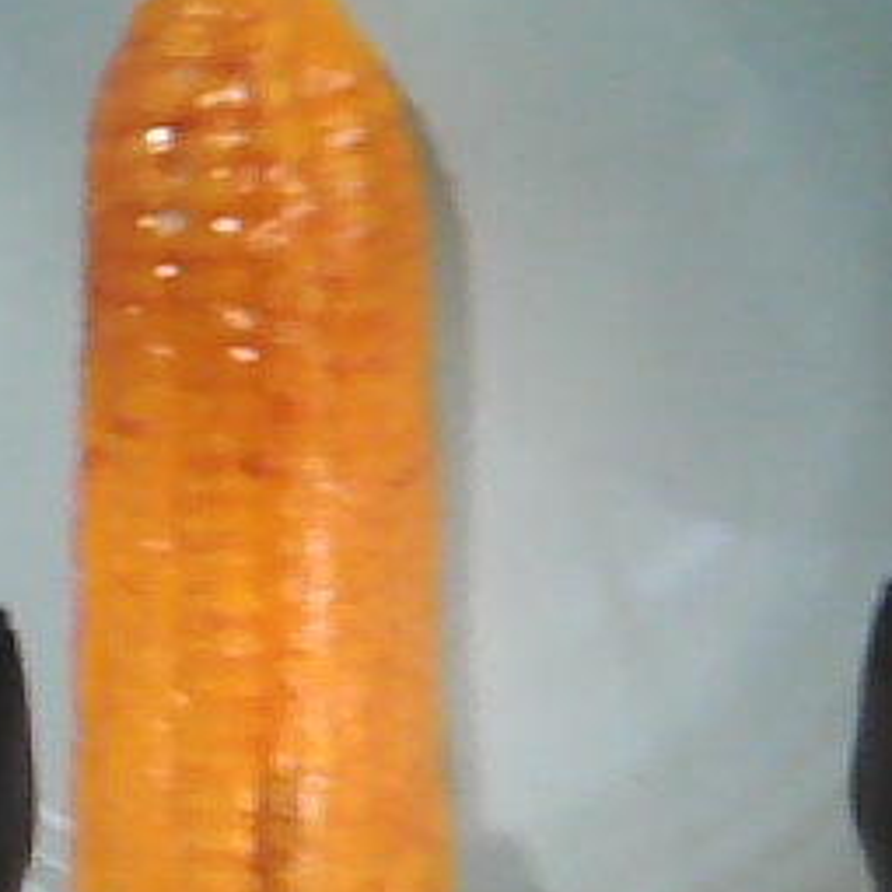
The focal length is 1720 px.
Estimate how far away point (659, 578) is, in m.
0.20
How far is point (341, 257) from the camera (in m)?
0.18
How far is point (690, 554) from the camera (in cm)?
20.3
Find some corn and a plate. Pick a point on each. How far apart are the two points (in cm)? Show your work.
Corn: at (260, 680), depth ≈ 17.9 cm
Plate: at (865, 152), depth ≈ 19.1 cm
Difference in the image plane ≈ 8.6 cm
Depth difference = 19.1 - 17.9 = 1.2 cm
Total distance = sqrt(difference in the image plane^2 + depth difference^2) = sqrt(8.6^2 + 1.2^2) = 8.7 cm
